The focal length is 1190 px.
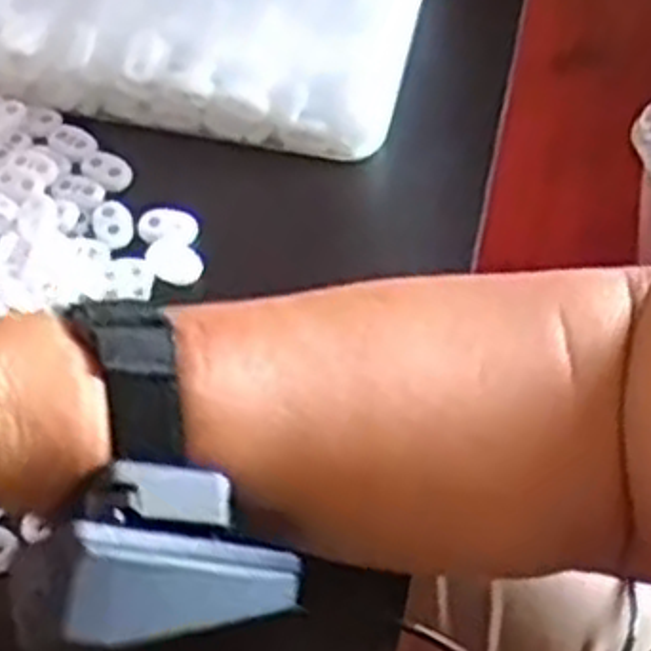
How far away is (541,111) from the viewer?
892 mm

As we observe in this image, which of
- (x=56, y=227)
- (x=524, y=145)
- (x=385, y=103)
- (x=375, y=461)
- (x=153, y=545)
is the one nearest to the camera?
(x=153, y=545)

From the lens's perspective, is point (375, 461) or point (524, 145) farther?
point (524, 145)

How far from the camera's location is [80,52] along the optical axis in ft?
1.541

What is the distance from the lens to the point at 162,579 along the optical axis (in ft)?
0.955

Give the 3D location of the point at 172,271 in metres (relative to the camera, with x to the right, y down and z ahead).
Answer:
(-0.058, -0.020, 0.449)

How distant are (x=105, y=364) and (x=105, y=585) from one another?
0.177 ft

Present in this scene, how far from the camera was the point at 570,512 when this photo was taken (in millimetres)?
353

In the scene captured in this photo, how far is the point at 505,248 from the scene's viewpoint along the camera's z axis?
94.2 cm

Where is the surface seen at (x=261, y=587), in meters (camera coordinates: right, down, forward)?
(-0.017, 0.066, 0.310)

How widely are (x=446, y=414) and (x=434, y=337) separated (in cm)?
2.2

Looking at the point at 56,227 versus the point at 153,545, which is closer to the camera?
the point at 153,545

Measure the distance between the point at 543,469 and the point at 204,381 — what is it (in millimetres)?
99

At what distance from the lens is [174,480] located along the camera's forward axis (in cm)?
30.2

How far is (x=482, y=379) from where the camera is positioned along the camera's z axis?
33.9 centimetres

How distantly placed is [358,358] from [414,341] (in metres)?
0.019

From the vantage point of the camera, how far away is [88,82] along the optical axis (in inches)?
18.89

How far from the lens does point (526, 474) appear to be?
0.345 meters

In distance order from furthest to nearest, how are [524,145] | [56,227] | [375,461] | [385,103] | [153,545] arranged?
[524,145]
[385,103]
[56,227]
[375,461]
[153,545]

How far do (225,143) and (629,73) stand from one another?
1.544ft

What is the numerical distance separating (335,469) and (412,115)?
0.744 feet

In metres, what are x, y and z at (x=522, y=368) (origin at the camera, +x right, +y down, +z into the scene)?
(0.054, 0.011, 0.343)
